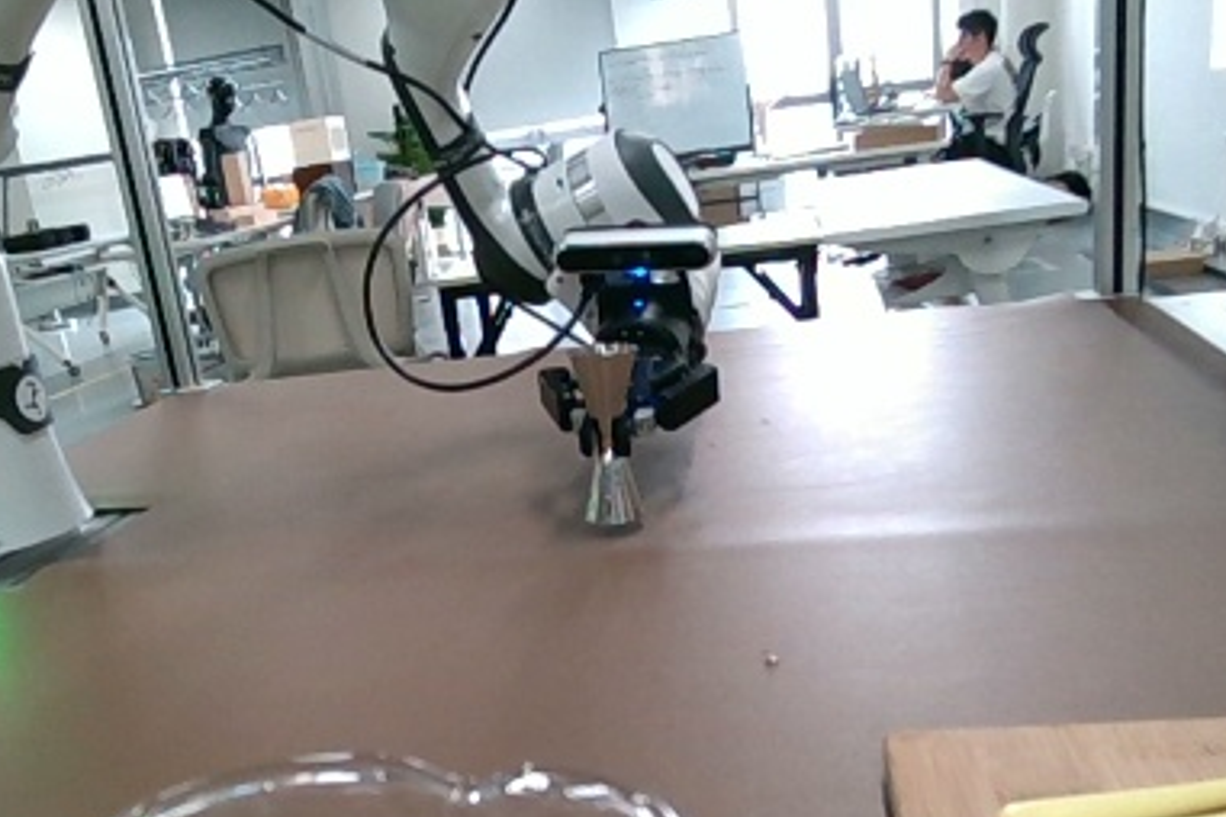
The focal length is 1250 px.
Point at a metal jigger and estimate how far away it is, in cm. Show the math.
Pixel: (603, 371)
Edges: (602, 345), (607, 525)
Span in the image = √((607 − 602)² + (525 − 345)²) = 180 px
Actual span ≈ 12.1 cm
Distance = focal length × actual span / span in the image = 1250 × 12.1 / 180 = 84.0 cm
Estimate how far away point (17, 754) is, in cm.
64.4
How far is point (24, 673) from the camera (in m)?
0.754
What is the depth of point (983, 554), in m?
0.728
